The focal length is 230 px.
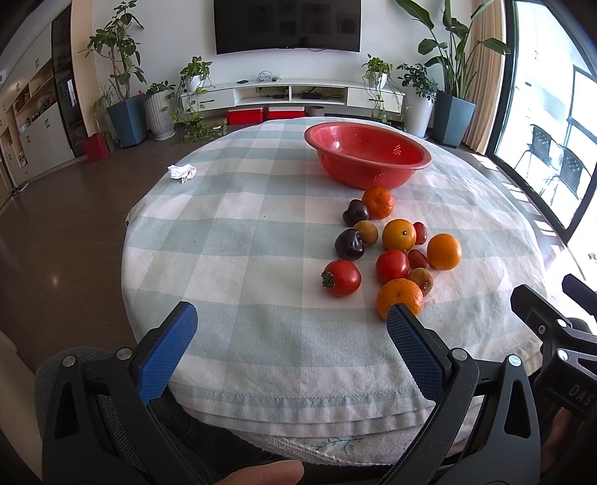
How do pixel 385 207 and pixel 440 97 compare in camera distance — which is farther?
pixel 440 97

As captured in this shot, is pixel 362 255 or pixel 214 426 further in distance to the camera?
pixel 362 255

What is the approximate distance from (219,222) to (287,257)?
0.097 metres

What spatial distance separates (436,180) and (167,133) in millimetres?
2381

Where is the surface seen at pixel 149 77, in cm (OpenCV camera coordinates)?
(-151.7, -173.6, 165.4)

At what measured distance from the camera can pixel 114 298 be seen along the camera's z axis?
0.763 m

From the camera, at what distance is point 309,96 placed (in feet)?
6.188

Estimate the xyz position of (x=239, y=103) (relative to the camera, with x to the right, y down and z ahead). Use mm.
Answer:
(-482, -1275, 1853)

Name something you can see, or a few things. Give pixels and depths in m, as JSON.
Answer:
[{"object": "checked tablecloth", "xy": [261, 231], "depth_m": 0.254}, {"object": "crumpled white tissue", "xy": [182, 172], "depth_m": 0.326}, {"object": "empty red perforated bowl", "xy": [368, 153], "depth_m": 0.389}]

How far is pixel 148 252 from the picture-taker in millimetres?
229

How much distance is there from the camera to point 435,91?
1505 millimetres

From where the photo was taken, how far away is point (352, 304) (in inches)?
7.42

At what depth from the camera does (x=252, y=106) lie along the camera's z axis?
1.954m

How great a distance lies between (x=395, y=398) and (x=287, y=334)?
3.90 inches

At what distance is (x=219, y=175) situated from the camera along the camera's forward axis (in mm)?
342

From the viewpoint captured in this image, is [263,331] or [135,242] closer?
[263,331]

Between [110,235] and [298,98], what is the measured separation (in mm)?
1885

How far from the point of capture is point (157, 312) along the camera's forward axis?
0.581ft
